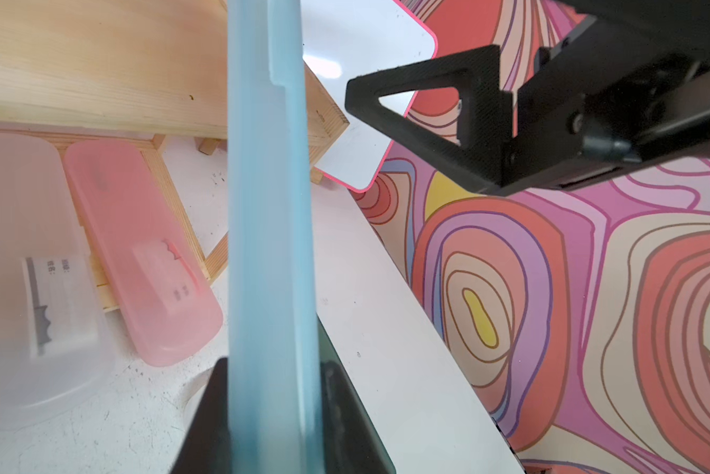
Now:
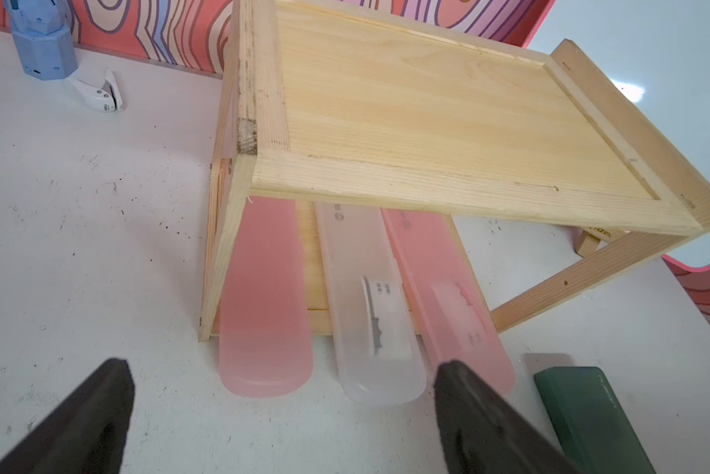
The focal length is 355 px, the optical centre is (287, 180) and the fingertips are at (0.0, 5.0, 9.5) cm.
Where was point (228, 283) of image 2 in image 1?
out of view
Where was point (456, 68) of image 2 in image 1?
out of view
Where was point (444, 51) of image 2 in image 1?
out of view
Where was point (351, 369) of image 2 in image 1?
out of view
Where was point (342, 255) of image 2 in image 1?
out of view
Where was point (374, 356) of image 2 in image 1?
[37, 357]
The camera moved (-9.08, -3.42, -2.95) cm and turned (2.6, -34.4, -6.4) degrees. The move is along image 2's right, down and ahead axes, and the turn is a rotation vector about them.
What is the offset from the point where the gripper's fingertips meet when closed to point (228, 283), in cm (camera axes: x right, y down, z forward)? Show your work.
Same point in image 1: out of view, so can't triangulate
Depth by eye ≈ 30.9 cm
Right of the camera ≈ -5.2 cm
Down from the camera ≈ 8.4 cm
From the fingertips = (right, down, depth) - fingertips = (-5.2, 8.4, 30.9) - (0.0, 5.0, 9.5) = (-5.2, 3.4, 21.4) cm
Between the fingers? no
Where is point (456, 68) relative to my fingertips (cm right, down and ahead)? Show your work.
Same point in image 1: out of view, so can't triangulate
Depth by eye ≈ 27.2 cm
Right of the camera ≈ 13.0 cm
Down from the camera ≈ -8.0 cm
From the fingertips = (right, down, depth) - fingertips = (13.0, -8.0, 27.2) - (0.0, 5.0, 9.5) = (13.0, -13.0, 17.7) cm
Between the fingers? no
